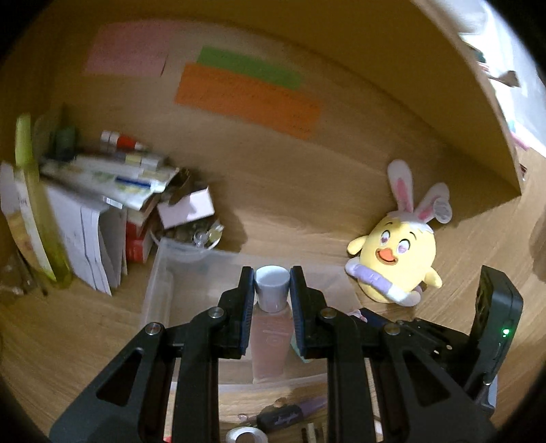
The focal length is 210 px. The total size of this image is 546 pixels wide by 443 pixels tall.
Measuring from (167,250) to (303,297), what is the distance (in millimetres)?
195

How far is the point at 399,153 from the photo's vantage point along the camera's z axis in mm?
334

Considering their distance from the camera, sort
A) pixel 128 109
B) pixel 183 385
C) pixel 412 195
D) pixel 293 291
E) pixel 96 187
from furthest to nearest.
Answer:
1. pixel 412 195
2. pixel 128 109
3. pixel 96 187
4. pixel 293 291
5. pixel 183 385

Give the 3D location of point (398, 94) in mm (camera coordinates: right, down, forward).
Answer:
(192, -193, 234)

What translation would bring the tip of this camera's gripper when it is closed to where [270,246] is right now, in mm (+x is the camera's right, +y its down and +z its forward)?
(-5, 17, 281)

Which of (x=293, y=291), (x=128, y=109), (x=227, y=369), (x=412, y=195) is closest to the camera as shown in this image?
(x=293, y=291)

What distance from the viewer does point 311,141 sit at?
30.5 centimetres

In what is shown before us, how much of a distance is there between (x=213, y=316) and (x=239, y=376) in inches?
7.17

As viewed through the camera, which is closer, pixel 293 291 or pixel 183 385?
pixel 183 385

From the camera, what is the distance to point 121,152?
22.2 cm

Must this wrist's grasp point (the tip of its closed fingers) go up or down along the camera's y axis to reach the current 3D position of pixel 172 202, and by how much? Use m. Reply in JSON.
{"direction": "up", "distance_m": 0.055}

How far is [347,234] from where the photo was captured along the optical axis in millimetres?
434

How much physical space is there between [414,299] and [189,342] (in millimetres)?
383

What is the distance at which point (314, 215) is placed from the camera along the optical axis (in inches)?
15.29

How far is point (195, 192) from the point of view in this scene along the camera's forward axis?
0.251 meters

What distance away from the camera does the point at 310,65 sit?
23.4cm

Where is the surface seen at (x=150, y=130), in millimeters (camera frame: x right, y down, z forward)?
(-179, -132, 249)

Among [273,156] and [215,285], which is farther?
[273,156]

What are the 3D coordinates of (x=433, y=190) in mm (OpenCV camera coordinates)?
(336, -62, 340)

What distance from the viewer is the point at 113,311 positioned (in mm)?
186

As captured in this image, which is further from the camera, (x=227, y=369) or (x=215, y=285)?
(x=215, y=285)

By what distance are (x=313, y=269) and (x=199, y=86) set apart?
1.001 ft

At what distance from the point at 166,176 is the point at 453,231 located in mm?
507

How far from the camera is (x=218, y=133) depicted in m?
0.276

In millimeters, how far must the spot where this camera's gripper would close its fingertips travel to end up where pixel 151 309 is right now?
123

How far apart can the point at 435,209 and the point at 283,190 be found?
31.0 cm

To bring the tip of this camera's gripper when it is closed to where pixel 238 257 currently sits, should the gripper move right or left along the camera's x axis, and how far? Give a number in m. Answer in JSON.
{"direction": "left", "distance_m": 0.043}
